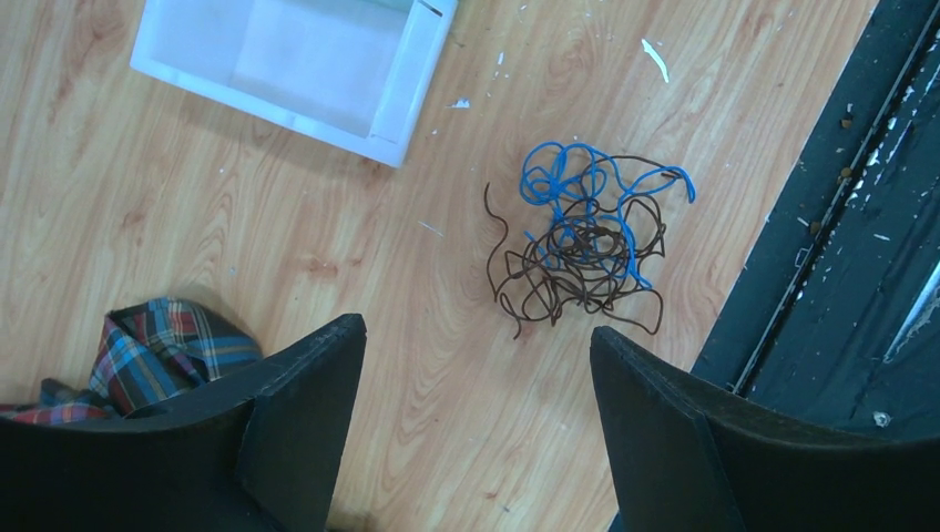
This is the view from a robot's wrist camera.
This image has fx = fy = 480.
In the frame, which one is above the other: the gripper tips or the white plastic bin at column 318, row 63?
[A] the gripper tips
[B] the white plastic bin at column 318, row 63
B
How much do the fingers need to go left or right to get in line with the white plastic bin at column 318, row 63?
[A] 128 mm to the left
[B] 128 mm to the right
A
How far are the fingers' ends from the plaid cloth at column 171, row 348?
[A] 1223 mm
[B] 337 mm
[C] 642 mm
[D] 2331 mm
B
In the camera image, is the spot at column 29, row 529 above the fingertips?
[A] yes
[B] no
B
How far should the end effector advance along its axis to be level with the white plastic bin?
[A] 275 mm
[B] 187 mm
A
